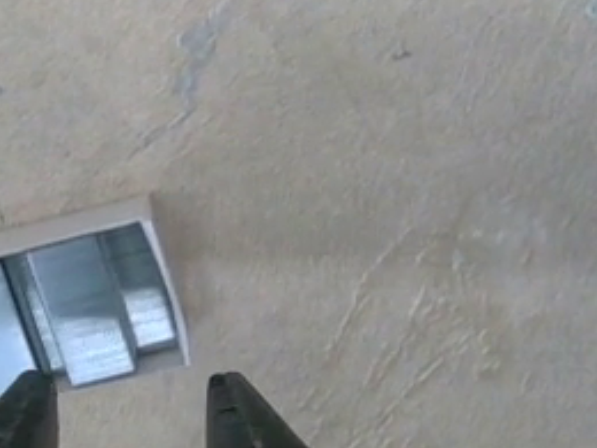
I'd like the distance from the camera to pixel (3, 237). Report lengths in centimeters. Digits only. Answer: 17.3
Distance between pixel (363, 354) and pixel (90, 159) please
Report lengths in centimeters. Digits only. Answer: 6.5
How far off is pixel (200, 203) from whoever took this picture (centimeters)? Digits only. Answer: 18.1
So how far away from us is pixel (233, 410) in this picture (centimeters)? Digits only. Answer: 12.7
